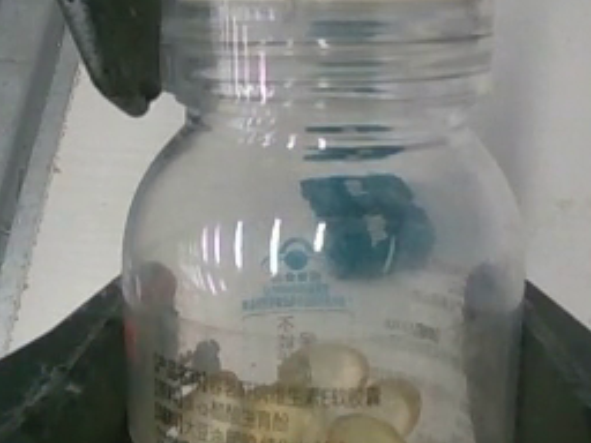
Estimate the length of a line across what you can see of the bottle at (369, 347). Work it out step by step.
True span ~ 4.6 cm
Endpoints: (130, 347), (513, 347)
Span in pixels = 513 - 130 = 383 px
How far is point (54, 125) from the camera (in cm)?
34.5
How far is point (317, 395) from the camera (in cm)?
9.7
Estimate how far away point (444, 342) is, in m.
0.101
